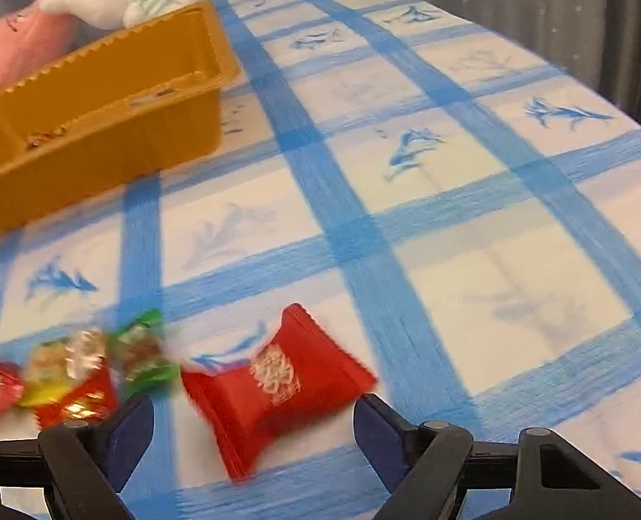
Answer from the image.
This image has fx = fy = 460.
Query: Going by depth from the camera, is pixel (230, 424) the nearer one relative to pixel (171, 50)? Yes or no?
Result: yes
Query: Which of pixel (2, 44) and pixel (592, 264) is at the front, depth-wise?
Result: Should be pixel (592, 264).
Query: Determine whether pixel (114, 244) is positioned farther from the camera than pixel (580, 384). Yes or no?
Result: yes
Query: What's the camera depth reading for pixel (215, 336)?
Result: Estimated at 209 millimeters.
